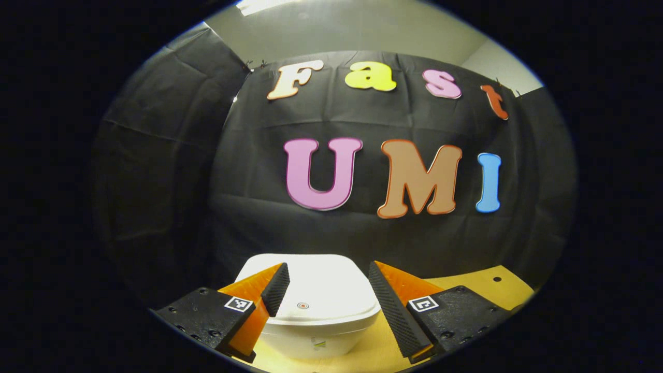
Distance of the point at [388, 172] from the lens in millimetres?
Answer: 526 millimetres
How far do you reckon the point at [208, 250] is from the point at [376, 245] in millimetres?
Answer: 831 millimetres
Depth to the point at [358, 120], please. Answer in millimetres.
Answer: 553 millimetres
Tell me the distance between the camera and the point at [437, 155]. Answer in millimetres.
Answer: 481 millimetres
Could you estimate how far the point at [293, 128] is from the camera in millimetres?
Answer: 605 millimetres
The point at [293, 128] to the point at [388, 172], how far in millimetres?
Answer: 410 millimetres
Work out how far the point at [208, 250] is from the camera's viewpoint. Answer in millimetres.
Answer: 622 millimetres
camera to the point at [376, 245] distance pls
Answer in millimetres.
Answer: 558 millimetres
